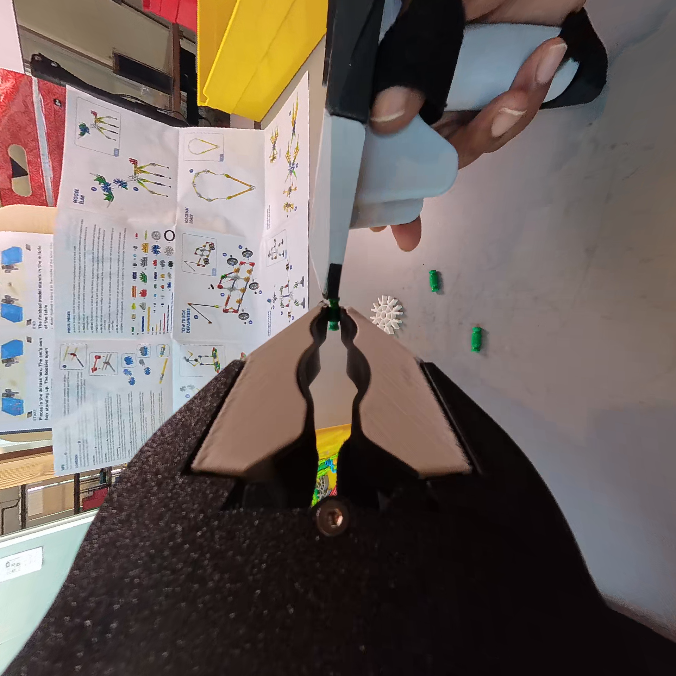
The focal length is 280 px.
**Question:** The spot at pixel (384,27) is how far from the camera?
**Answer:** About 100mm.

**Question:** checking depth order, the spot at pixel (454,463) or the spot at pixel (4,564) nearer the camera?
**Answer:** It's the spot at pixel (454,463).

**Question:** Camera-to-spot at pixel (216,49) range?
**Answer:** The camera is 464mm from the spot at pixel (216,49).

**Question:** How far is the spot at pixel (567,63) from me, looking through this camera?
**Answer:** The depth is 133mm.

